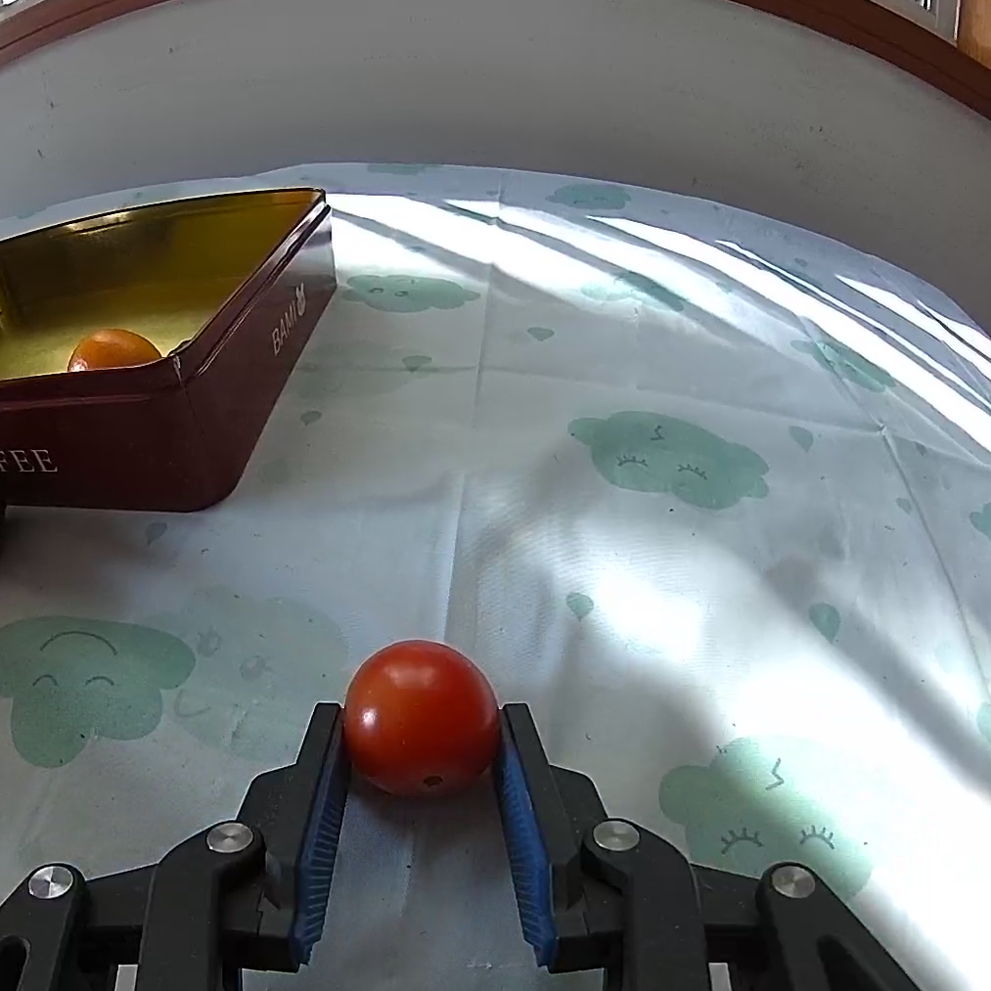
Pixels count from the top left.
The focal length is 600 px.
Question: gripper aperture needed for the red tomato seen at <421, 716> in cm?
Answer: 2.9 centimetres

